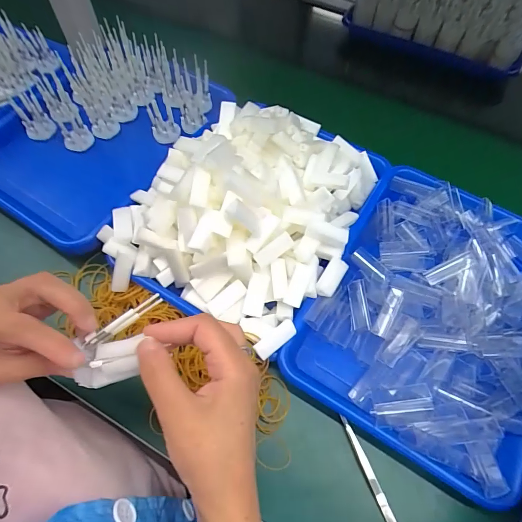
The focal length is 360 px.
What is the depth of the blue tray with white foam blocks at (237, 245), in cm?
42.3
